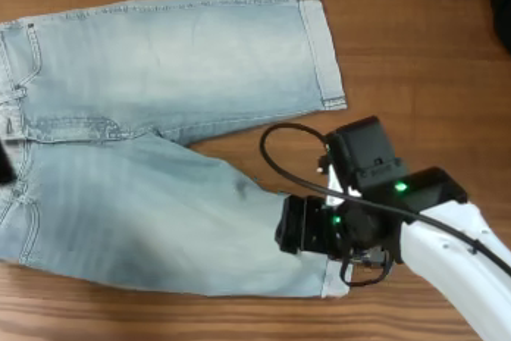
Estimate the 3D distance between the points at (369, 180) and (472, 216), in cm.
11.7
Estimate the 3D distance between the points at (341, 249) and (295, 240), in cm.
5.6
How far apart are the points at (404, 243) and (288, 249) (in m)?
0.207
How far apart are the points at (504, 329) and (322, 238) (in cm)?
29.2
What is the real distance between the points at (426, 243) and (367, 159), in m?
0.129
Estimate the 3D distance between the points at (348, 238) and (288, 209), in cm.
8.7
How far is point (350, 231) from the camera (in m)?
0.716
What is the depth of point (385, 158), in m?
0.655
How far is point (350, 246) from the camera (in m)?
0.724
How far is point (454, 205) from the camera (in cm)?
56.8
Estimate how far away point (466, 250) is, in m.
0.527
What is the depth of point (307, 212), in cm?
75.8
